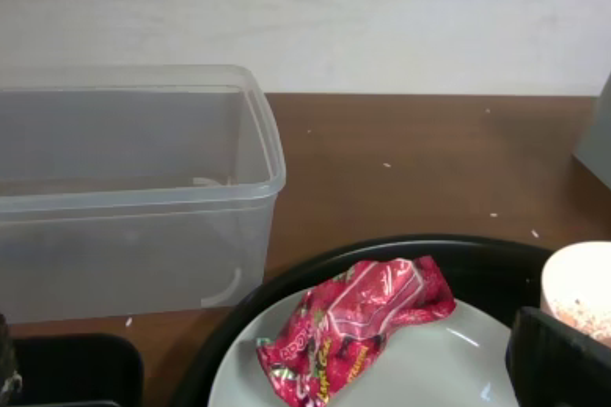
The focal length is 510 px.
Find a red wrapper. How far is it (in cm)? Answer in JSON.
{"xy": [391, 296], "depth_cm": 27.7}
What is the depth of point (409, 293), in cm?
27.9
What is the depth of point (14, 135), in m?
0.41
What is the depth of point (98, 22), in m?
0.56
